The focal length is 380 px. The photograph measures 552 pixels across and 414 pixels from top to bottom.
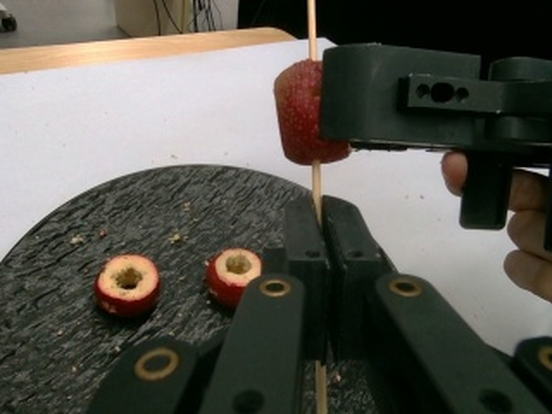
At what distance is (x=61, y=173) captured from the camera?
0.255 meters

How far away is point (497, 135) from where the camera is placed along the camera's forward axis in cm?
9.4

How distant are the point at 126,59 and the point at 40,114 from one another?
0.158 metres

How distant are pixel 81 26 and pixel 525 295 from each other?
2123 millimetres

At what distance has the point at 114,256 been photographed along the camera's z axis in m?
0.201

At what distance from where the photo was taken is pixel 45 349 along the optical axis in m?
0.158

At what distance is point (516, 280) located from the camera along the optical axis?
0.476 ft

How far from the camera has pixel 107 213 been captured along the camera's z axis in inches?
8.47

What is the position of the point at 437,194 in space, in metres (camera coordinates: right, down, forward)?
(0.143, -0.011, 0.329)

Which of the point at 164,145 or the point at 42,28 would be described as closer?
the point at 164,145

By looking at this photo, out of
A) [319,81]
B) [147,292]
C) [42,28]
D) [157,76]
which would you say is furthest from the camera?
[42,28]

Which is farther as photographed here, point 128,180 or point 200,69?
point 200,69

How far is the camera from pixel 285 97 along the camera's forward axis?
0.097 m

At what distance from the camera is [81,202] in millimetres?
212

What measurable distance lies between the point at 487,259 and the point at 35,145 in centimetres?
34.2

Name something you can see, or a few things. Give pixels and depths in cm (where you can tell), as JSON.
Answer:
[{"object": "dark round slate plate", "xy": [43, 259], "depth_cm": 18.4}, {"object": "wooden skewer", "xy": [314, 185]}]

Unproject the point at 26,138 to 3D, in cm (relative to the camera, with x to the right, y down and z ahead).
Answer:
(-18.1, -4.9, 27.1)

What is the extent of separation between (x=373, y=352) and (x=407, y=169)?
30.2 centimetres
